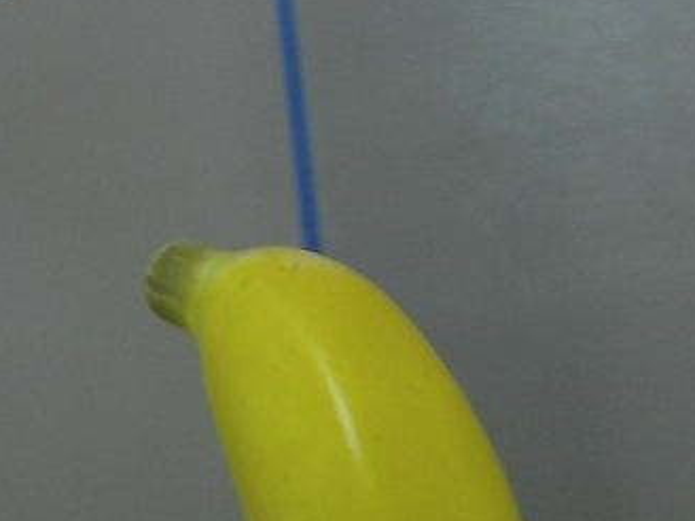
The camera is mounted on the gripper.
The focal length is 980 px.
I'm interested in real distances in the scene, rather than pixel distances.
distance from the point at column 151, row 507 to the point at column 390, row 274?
Approximately 17.1 centimeters
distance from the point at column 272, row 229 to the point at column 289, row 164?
Approximately 3.7 centimeters
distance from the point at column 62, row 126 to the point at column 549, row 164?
Approximately 27.9 centimeters
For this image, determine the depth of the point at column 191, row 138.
Approximately 54.0 centimeters
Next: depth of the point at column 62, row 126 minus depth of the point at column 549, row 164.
Approximately 7.9 centimeters
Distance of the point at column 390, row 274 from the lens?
Approximately 49.6 centimeters
